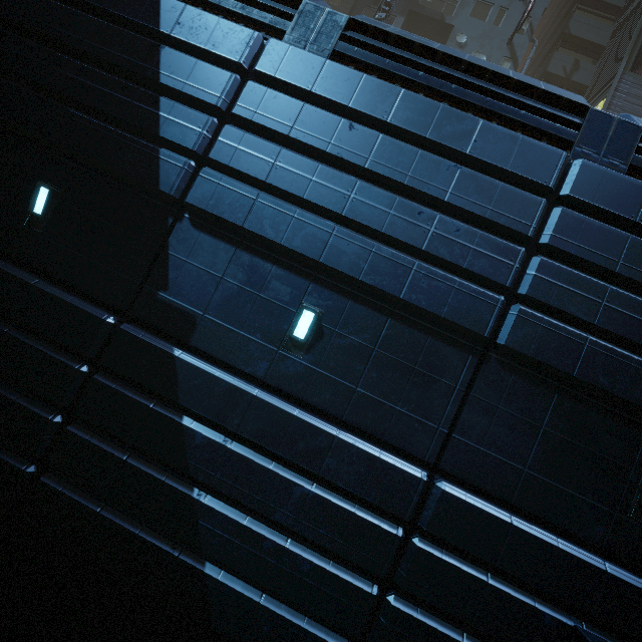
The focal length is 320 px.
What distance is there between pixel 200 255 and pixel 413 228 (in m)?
3.84

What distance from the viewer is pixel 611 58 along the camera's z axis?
62.0 feet

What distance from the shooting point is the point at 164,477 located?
531 cm

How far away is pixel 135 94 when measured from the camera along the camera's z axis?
6.02m

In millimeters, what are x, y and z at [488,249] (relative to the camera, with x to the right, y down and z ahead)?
(2817, -1210, 5414)

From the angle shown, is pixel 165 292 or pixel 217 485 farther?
pixel 165 292

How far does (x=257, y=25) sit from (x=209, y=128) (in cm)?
284

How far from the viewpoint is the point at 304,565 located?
199 inches

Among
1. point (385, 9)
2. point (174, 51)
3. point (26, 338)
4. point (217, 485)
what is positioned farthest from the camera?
point (385, 9)

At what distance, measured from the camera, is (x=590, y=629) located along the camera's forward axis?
481cm

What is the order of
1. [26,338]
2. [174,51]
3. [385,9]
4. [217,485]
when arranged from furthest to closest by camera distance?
[385,9], [174,51], [26,338], [217,485]

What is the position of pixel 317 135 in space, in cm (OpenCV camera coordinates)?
(-6, -333, 577)

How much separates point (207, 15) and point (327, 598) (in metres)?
10.4

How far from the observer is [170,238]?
5930 millimetres

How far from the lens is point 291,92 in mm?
6008

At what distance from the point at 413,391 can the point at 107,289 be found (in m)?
5.78

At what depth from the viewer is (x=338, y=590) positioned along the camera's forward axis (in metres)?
4.98

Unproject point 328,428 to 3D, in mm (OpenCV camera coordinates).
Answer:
(124, 1772, 5273)

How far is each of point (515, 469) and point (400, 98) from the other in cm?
667

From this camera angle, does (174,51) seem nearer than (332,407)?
No

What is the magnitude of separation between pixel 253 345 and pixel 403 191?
381cm

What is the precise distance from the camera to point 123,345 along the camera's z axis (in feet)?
18.2

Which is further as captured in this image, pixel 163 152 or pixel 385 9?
pixel 385 9
